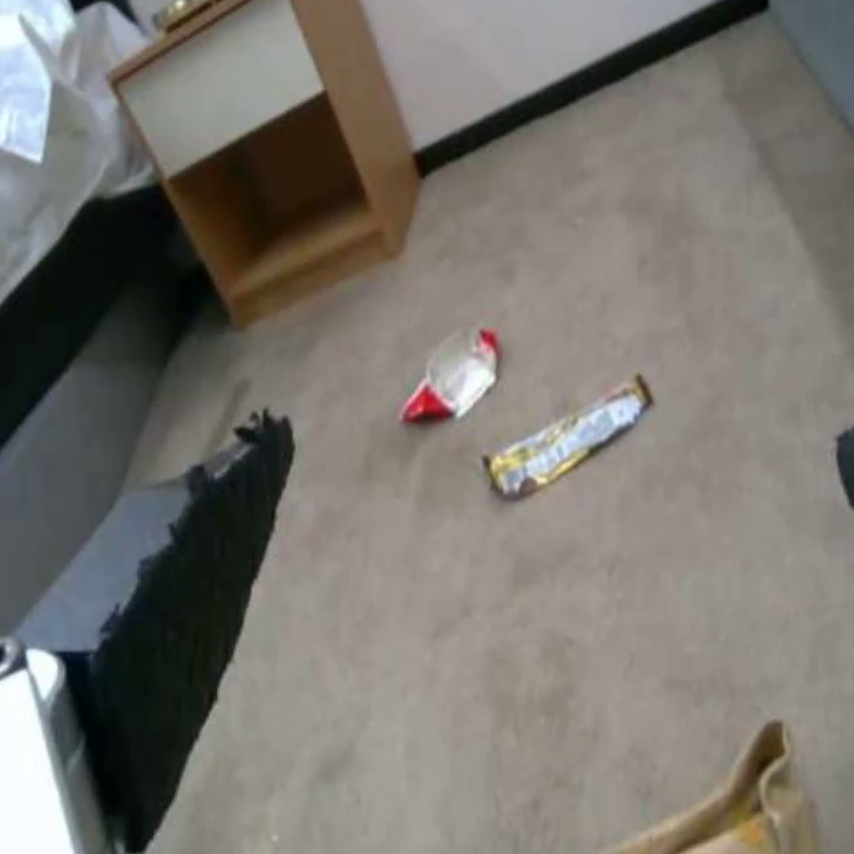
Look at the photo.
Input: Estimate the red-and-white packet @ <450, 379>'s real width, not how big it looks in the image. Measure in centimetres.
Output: 8.5 cm
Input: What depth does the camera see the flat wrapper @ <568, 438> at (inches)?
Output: 30.1 in
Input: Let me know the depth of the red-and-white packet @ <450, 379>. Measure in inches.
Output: 35.8 in
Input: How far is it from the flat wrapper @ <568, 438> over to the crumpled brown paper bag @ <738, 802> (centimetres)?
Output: 40.3 cm
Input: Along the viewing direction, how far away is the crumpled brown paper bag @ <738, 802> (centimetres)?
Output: 41.0 cm
